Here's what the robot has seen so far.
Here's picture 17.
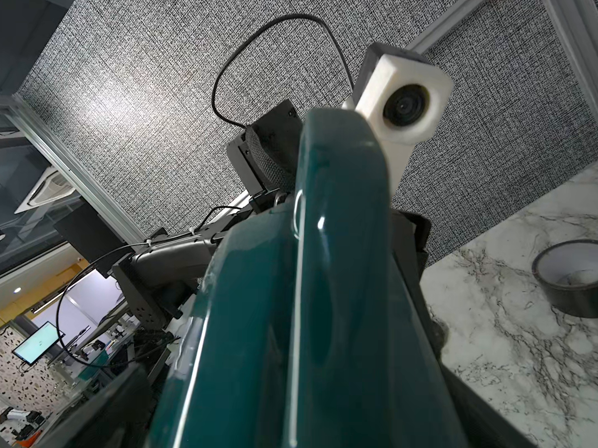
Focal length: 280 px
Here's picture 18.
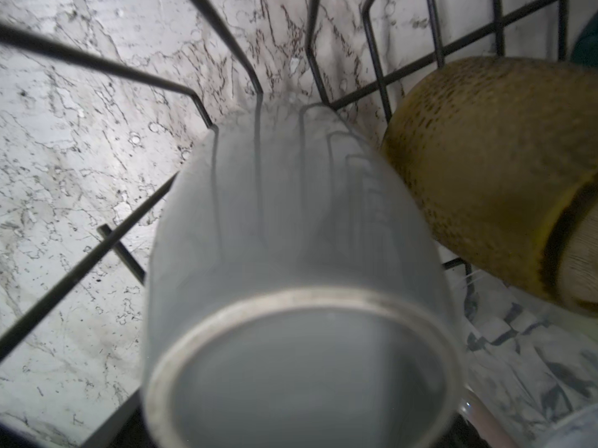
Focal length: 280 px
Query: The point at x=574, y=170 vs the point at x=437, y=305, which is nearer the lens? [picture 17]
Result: the point at x=437, y=305
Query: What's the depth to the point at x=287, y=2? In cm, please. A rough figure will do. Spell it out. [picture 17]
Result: fifty-eight centimetres
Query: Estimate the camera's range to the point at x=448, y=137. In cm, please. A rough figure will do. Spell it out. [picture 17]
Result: sixty-five centimetres
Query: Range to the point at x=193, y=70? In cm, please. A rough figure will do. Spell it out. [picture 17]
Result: sixty-two centimetres
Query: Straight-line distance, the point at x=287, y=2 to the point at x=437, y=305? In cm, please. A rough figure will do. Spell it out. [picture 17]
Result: sixty-six centimetres
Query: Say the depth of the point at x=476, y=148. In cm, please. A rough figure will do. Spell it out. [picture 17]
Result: sixty-six centimetres
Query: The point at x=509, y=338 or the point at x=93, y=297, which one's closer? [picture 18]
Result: the point at x=509, y=338
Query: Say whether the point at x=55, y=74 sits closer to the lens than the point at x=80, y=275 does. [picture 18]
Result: nope
